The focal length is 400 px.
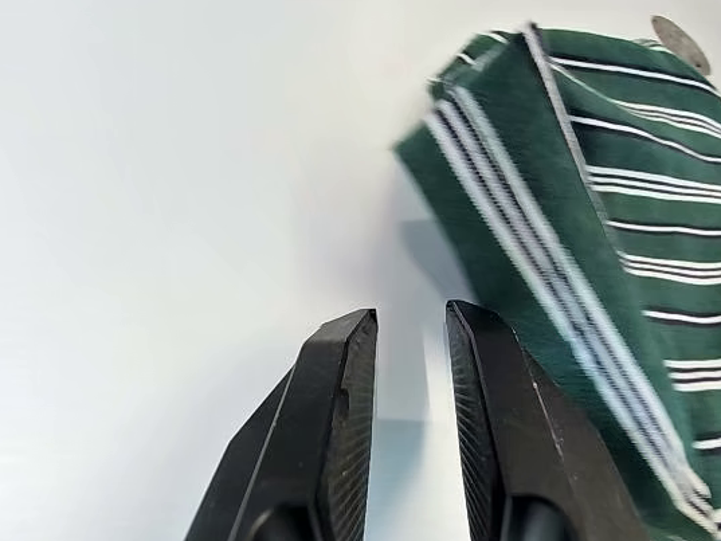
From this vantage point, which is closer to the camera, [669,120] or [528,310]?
[528,310]

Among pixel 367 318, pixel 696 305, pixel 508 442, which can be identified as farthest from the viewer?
pixel 696 305

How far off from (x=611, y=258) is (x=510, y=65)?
0.165 ft

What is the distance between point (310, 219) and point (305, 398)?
68 mm

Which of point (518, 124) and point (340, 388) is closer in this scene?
point (340, 388)

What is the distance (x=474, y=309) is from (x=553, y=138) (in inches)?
1.73

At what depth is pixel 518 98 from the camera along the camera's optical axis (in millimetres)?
93

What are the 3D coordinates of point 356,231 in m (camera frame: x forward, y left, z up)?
(0.125, 0.001, 0.012)

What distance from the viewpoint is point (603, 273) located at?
0.309ft

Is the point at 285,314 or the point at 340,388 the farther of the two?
the point at 285,314

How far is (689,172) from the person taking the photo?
0.17m

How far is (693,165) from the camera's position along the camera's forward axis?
0.558ft

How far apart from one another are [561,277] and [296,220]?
7.3cm

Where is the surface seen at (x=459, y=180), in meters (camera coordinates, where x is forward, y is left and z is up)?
(0.100, -0.024, 0.022)

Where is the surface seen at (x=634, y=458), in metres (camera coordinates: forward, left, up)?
(0.095, -0.068, -0.047)

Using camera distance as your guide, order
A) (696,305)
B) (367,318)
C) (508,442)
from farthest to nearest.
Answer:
(696,305) > (367,318) > (508,442)

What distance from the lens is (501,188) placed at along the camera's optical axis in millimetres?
95

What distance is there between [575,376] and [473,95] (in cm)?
7.0

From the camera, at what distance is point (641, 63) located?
7.34 inches

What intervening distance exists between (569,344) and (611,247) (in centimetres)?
2.5

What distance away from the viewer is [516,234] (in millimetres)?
96

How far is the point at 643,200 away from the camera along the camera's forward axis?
0.507ft

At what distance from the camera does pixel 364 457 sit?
0.08 meters
